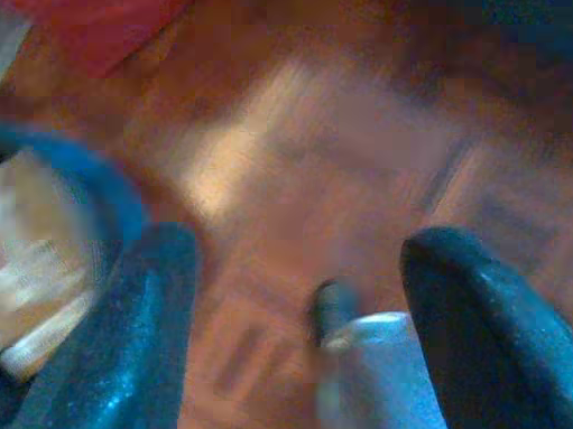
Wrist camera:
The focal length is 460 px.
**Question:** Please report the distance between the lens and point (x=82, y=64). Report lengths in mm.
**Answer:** About 646 mm.

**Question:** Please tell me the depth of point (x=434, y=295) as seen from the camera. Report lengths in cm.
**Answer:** Around 8.9 cm.

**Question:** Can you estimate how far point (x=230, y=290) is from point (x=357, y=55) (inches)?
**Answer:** Straight line: 15.0 in.

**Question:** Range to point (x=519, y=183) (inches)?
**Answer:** 25.1 in.

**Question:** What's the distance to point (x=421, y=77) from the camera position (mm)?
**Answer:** Roughly 637 mm.

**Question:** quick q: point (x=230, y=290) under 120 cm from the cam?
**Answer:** Yes.

